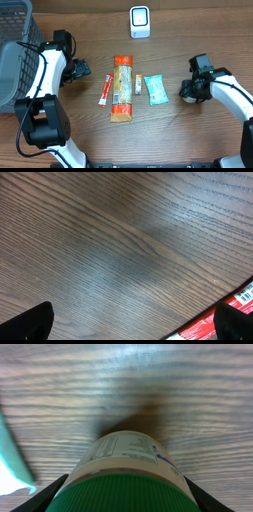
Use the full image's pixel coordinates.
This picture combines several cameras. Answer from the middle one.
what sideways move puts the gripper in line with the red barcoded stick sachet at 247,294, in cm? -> right by 13.3cm
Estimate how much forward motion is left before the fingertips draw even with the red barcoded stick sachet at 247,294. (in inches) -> about 2.5in
